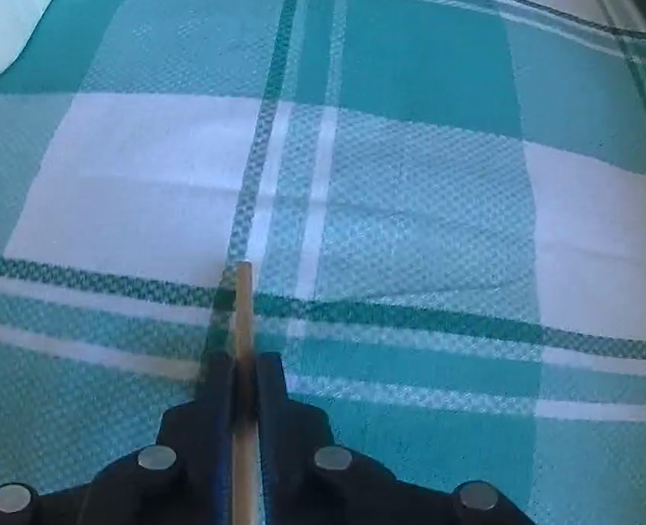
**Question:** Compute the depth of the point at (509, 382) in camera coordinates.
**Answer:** Depth: 132 millimeters.

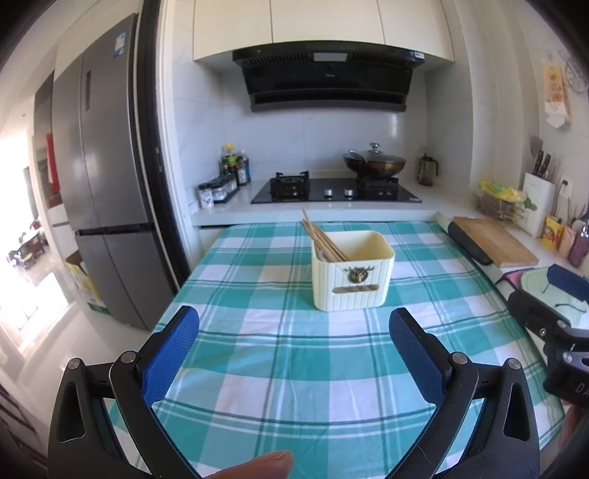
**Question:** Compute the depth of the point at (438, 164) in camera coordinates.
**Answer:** Depth: 1062 millimeters.

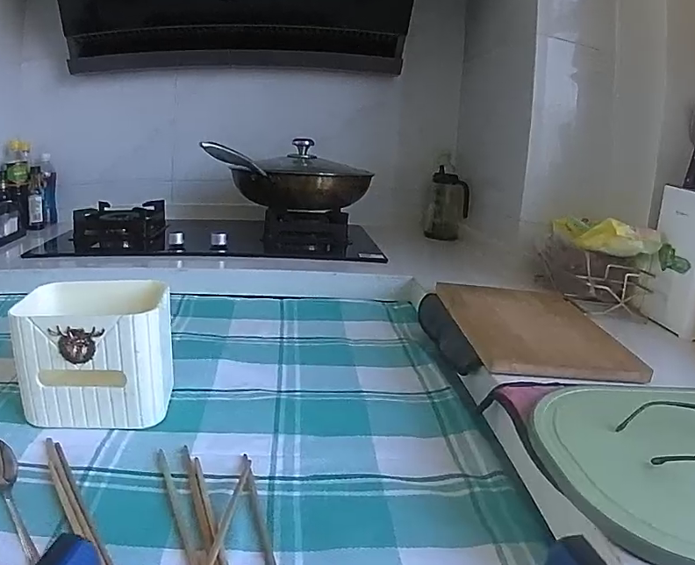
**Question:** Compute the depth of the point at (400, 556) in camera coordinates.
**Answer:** Depth: 364 millimeters.

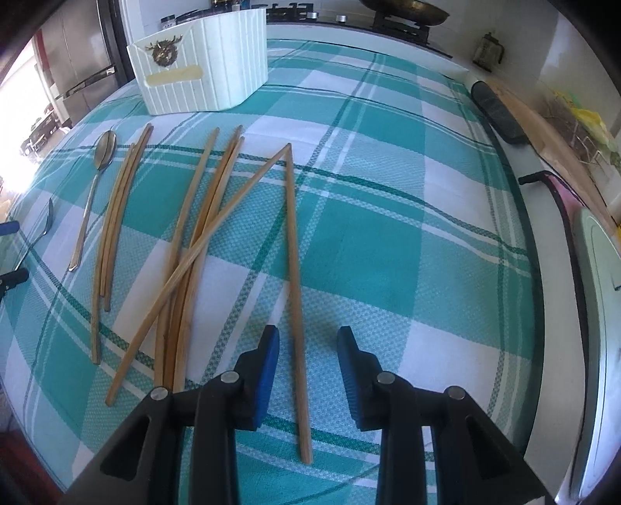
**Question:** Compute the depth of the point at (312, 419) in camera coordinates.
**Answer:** Depth: 107 millimeters.

